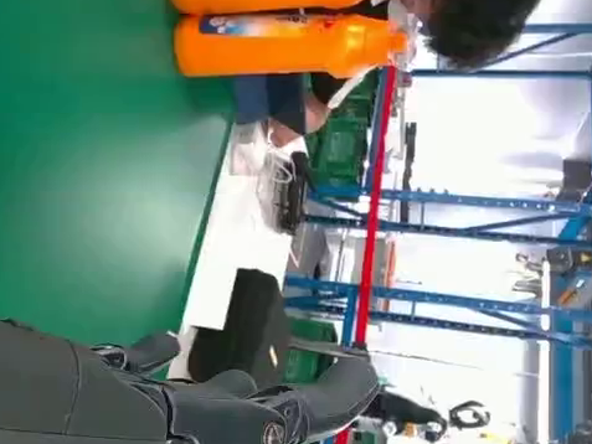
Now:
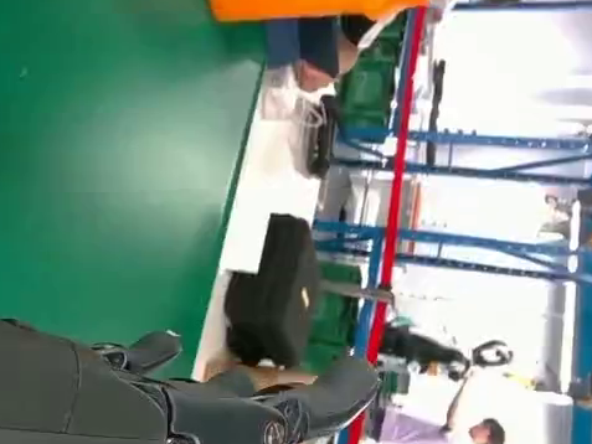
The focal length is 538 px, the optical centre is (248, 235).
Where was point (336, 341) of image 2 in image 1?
hidden
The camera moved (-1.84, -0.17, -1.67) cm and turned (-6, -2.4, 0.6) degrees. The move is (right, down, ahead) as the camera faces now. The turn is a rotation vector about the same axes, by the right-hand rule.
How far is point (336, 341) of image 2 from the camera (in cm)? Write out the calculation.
In image 1: hidden, so can't triangulate
Estimated depth ~ 247.5 cm
